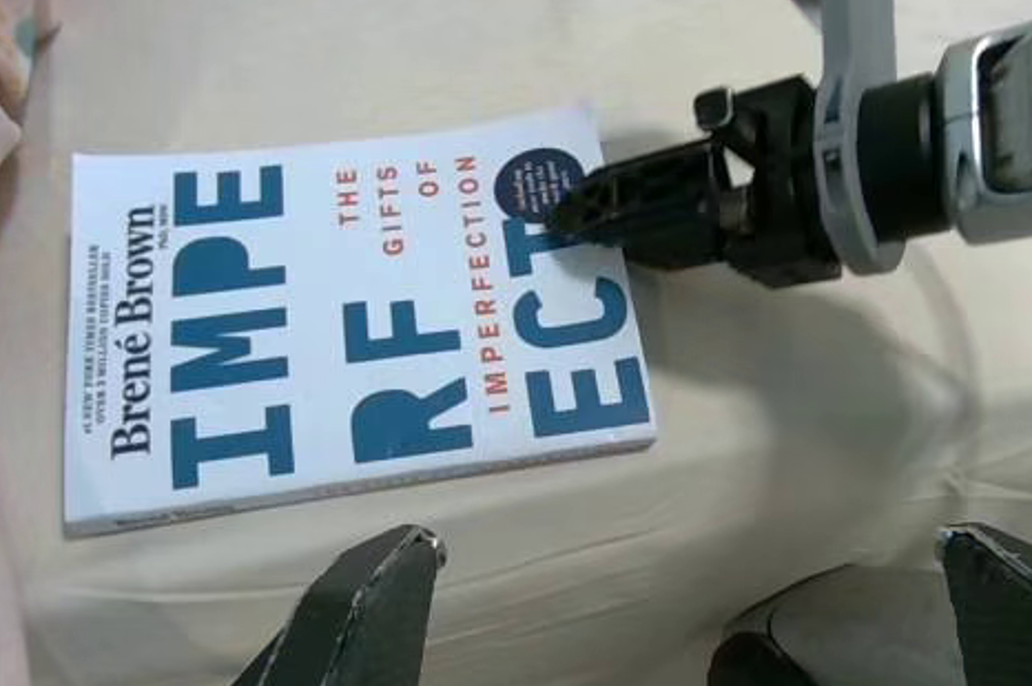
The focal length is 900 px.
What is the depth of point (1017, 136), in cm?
25.7
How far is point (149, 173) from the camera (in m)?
0.332
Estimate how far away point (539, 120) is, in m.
0.364
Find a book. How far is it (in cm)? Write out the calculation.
Pixel: (326, 317)
Edges: (68, 347), (620, 262)
Size in pixels = √((620 − 68)² + (347 − 262)²) = 559 px
Physical size ≈ 20.0 cm
Depth = focal length × physical size ÷ size in pixels = 900 × 20.0 ÷ 559 = 32.2 cm
